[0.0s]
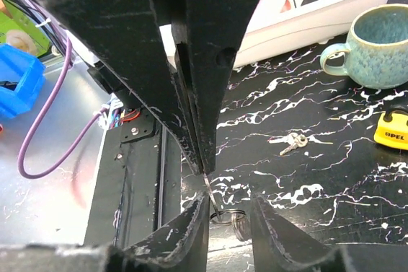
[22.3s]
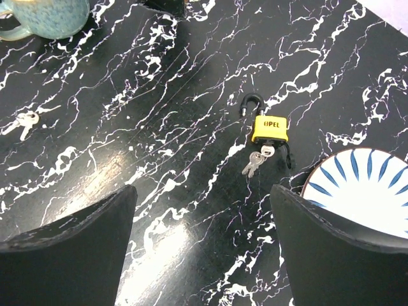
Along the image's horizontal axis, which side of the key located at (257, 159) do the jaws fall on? Left.
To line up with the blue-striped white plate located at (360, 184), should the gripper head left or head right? Right.
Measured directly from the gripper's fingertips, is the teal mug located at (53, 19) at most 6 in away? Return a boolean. False
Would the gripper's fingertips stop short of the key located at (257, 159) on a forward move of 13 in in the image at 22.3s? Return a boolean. False
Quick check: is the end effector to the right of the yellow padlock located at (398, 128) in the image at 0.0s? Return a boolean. False
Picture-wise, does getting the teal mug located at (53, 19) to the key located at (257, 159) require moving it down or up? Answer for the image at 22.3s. Down.
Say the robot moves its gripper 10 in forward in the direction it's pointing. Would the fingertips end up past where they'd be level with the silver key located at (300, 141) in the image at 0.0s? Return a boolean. True
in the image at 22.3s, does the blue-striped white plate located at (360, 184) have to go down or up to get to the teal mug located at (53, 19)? Up.
